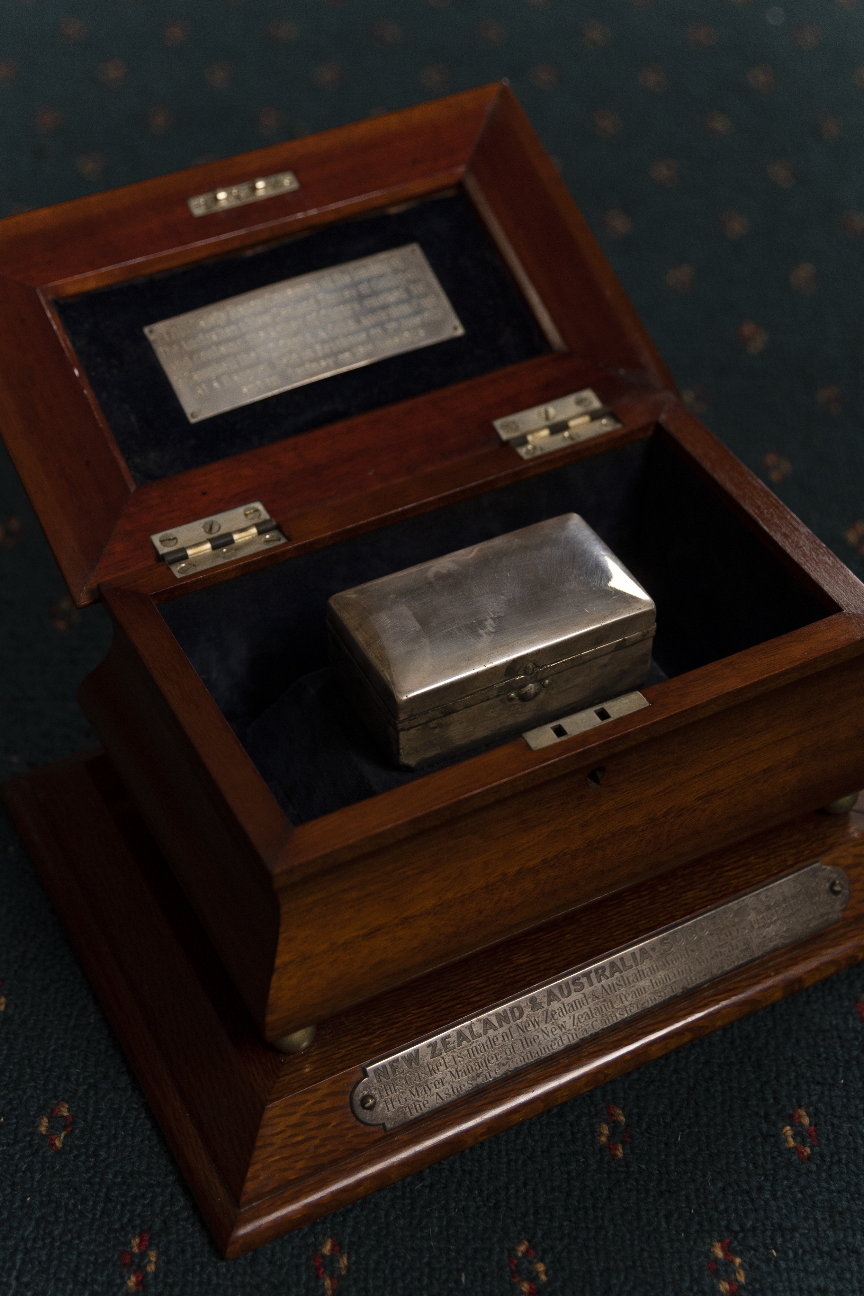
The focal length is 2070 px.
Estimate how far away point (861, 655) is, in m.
0.525
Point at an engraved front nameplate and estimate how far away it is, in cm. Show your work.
Position in the image: (596, 996)
Opposite edges: (351, 1108), (845, 883)
Size in the image = √((845 - 351)² + (1108 - 883)²) = 543 px
Physical size ≈ 14.8 cm
Distance from the camera = focal length · physical size / size in the image = 2070 · 14.8 / 543 = 56.4 cm
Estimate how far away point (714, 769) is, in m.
0.537
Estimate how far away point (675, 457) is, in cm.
57.9
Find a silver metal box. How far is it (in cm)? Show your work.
Position in the image: (490, 640)
Opposite edges: (342, 682), (648, 596)
Size in the image = √((648 - 342)² + (682 - 596)²) = 318 px
Physical size ≈ 8.2 cm
Distance from the camera = focal length · physical size / size in the image = 2070 · 8.2 / 318 = 53.4 cm
